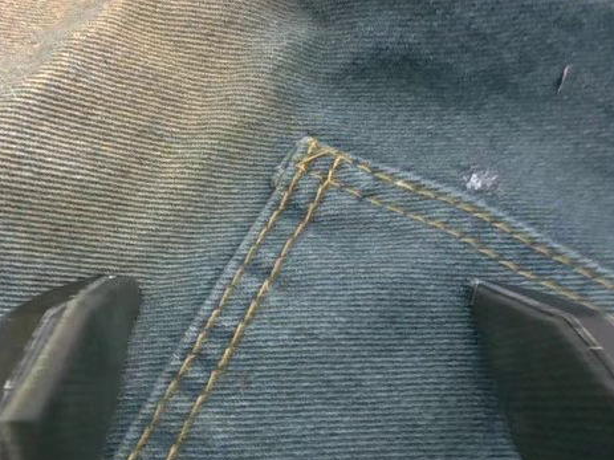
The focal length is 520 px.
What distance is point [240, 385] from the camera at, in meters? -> Somewhere near 0.093 m.
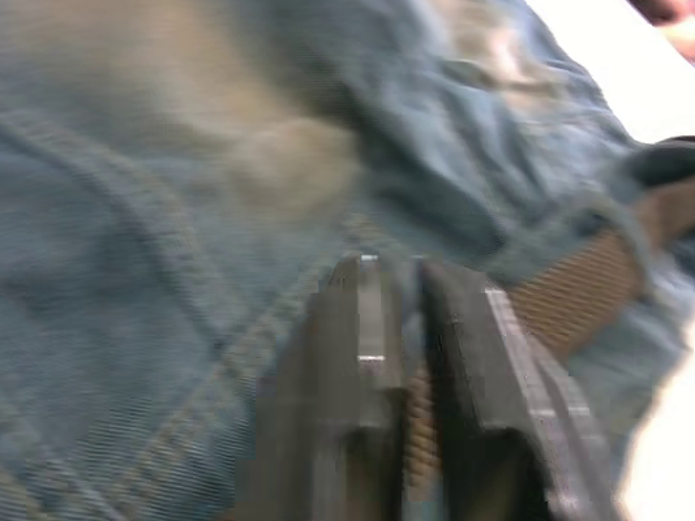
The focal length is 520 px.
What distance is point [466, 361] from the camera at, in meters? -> Somewhere near 0.064 m.
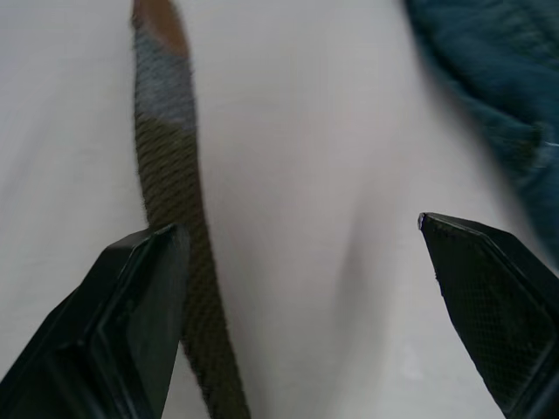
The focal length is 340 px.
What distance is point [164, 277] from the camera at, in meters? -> Somewhere near 0.077 m.
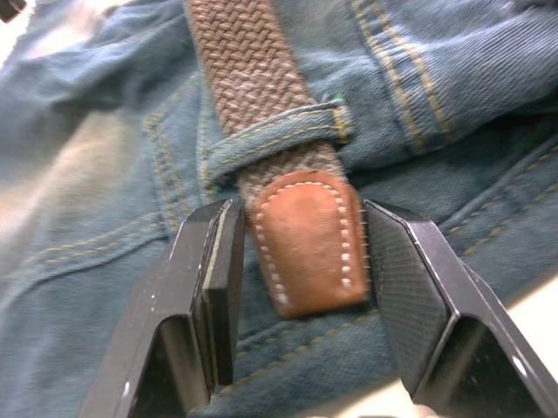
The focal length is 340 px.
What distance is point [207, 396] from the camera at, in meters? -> Somewhere near 0.069 m.
